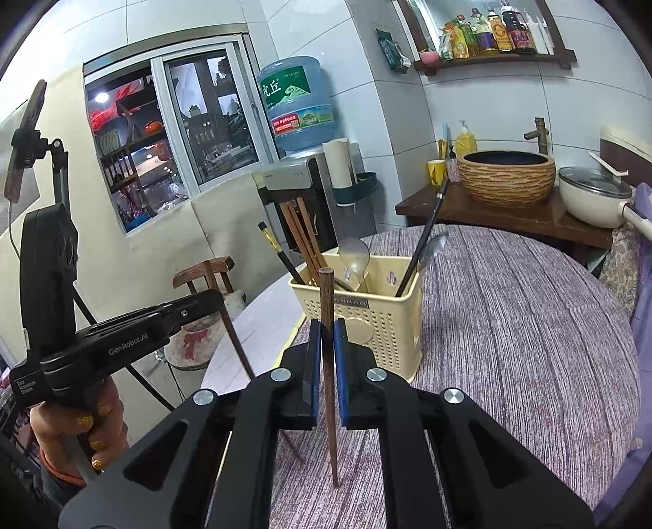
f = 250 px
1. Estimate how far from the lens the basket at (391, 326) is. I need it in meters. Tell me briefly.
0.235 m or so.
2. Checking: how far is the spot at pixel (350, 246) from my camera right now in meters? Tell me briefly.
About 0.272 m.
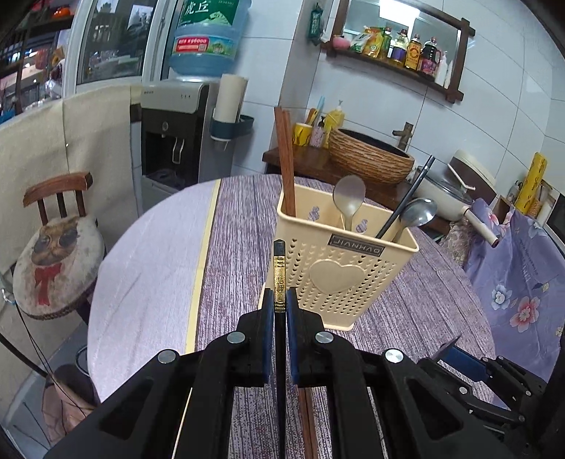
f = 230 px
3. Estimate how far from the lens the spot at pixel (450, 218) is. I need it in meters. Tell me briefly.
0.680 m or so.
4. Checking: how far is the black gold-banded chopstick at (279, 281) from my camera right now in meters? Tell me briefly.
About 0.122 m.
